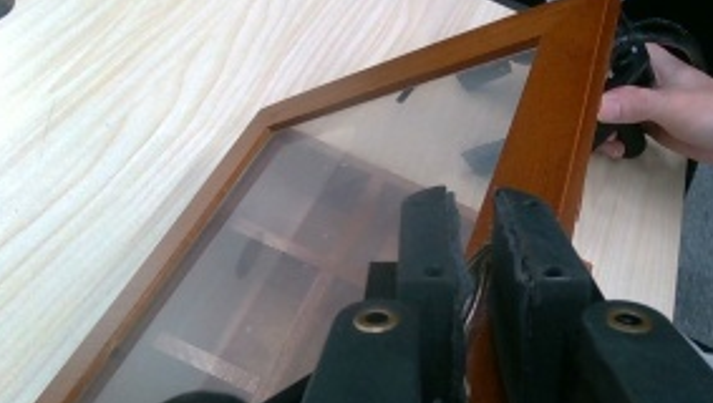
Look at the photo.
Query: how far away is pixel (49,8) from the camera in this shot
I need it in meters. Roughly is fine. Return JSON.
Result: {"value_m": 0.41}
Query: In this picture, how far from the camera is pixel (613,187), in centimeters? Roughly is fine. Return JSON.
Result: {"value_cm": 40}
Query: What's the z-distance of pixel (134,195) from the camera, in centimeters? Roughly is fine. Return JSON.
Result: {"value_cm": 34}
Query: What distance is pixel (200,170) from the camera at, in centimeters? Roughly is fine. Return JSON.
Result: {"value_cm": 35}
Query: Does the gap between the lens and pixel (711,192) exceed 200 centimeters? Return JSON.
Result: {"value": false}
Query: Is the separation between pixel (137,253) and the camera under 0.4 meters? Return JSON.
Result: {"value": true}
